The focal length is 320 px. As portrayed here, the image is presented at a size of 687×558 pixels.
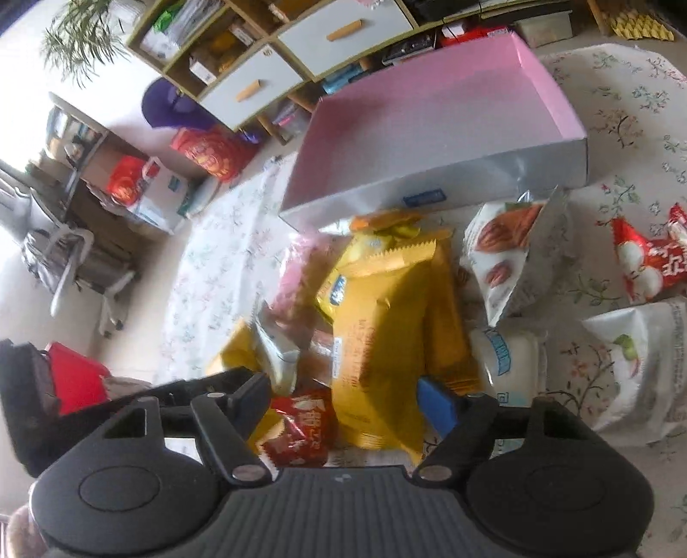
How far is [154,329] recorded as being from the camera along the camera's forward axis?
131.8 cm

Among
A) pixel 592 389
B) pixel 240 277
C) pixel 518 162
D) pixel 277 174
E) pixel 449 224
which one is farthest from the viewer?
pixel 277 174

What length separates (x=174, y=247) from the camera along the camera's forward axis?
1.52m

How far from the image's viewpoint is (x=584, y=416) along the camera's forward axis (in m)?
0.13

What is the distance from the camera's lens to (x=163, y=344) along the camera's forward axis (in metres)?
0.44

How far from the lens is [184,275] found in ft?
1.56

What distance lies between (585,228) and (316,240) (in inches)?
8.41

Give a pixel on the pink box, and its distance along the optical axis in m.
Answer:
(430, 129), 0.276 m

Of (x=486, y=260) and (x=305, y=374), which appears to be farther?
(x=305, y=374)

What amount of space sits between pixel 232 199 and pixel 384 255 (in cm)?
38.0

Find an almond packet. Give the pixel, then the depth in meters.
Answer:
[515,253], 0.137 meters

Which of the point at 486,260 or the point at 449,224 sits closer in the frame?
the point at 486,260

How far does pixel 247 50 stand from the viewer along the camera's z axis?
75.5 cm

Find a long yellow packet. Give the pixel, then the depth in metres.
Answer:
(387, 326), 0.154 metres

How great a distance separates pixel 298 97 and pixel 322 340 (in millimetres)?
1066

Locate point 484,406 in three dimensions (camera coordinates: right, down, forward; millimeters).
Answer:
(41, 30, 84)

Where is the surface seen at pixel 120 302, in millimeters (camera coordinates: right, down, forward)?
(-1503, -8, 1768)

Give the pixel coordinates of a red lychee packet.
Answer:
[649, 262]

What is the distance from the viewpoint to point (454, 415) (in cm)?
9.0

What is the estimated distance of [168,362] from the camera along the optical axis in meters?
0.41

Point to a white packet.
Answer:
[640, 365]

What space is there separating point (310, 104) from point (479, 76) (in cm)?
91.4
